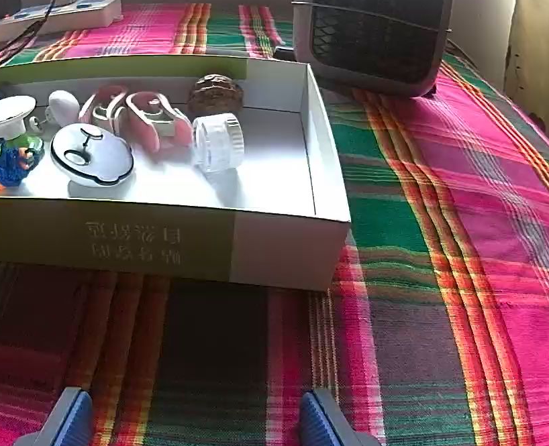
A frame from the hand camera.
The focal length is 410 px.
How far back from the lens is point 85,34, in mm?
383
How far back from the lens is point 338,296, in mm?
156
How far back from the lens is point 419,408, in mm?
126
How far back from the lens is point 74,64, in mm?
230
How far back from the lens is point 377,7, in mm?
266
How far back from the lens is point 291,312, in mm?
148
